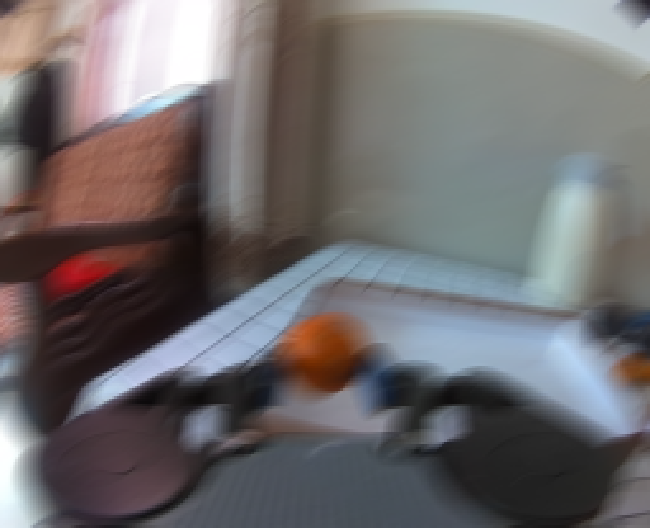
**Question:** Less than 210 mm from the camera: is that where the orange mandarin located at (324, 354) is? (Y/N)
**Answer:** Y.

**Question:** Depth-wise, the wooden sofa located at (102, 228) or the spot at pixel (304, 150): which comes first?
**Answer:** The wooden sofa located at (102, 228).

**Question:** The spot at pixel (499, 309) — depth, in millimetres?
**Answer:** ~315 mm.

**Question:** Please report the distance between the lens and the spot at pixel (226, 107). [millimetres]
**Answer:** ~550 mm.

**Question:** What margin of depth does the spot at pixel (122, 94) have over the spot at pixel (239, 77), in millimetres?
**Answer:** ~738 mm.

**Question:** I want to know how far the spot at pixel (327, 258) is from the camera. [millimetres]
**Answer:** ~571 mm.

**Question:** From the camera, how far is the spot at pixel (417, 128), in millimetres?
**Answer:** ~554 mm.

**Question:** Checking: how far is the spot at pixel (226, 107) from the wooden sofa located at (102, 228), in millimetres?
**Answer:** ~354 mm.

